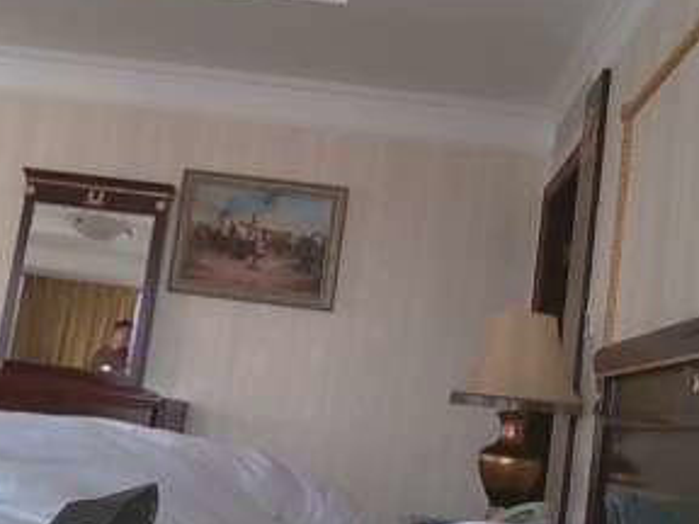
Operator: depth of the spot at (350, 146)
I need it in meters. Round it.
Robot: 4.63 meters
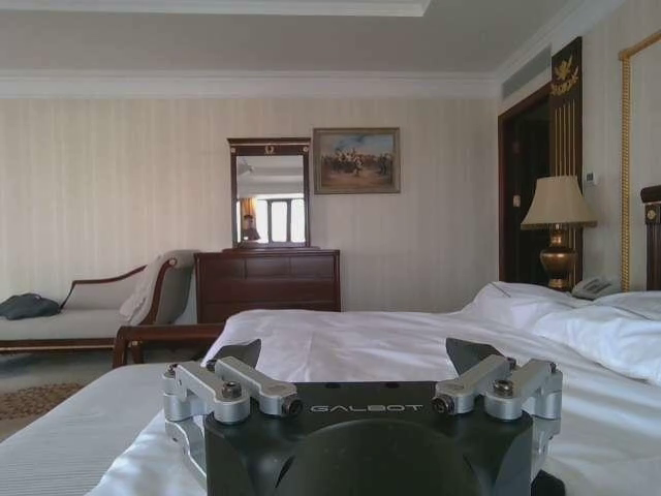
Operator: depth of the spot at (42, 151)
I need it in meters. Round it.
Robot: 3.54 meters
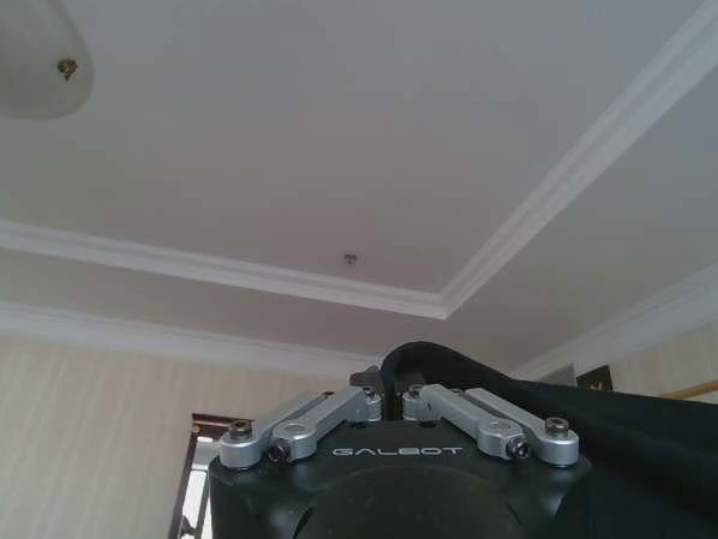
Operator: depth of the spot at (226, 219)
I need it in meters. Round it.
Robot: 2.19 meters
